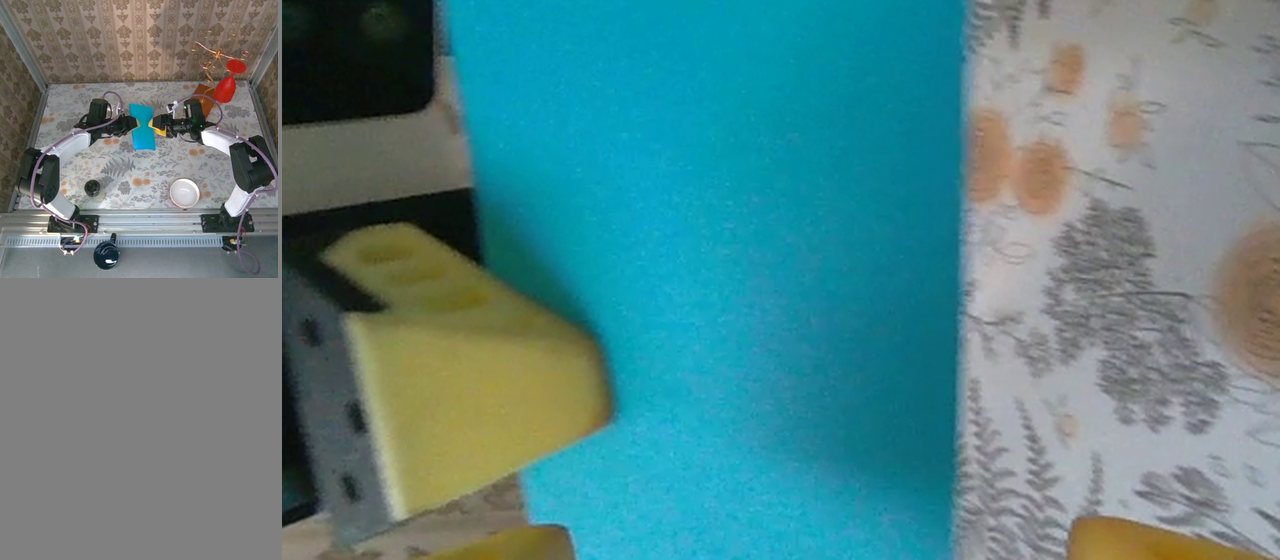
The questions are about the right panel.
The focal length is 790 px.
With the gripper as reference, the paper seen at (707,178) sits to the left.
In this camera frame, the fingers aim at the paper seen at (707,178) once they move up.
Ignoring sideways offset, the paper seen at (707,178) is ahead of the fingertips along the gripper's axis by 26 millimeters.
